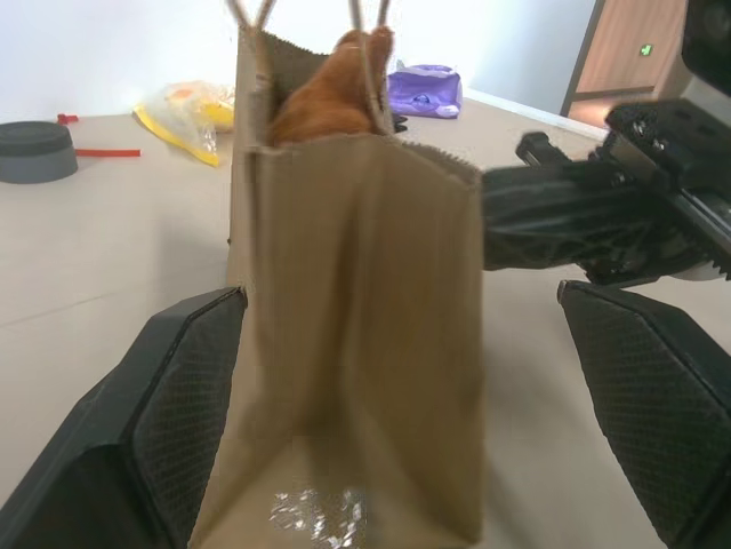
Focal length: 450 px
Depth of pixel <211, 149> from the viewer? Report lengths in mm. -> 456 mm
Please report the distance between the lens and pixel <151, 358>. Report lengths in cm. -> 6.5 cm
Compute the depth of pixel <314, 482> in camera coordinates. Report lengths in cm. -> 16.6 cm
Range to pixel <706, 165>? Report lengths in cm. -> 13.1 cm
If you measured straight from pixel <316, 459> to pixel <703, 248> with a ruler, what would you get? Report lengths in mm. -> 148 mm
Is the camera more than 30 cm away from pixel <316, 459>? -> No
